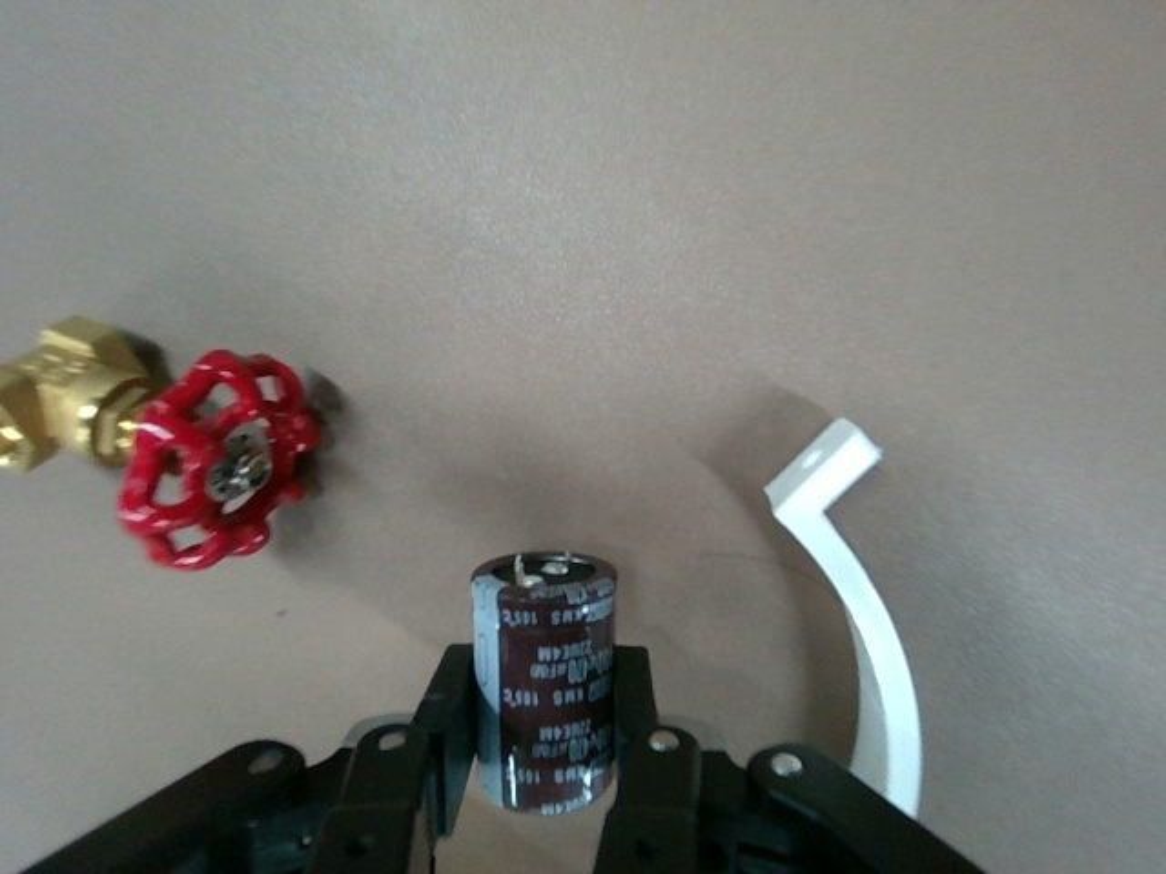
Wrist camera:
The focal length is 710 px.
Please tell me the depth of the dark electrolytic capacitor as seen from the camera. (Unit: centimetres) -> Looks like 13.5 cm.
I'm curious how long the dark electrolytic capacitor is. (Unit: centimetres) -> I make the dark electrolytic capacitor about 5.1 cm.
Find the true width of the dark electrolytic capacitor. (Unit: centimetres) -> 2.7 cm
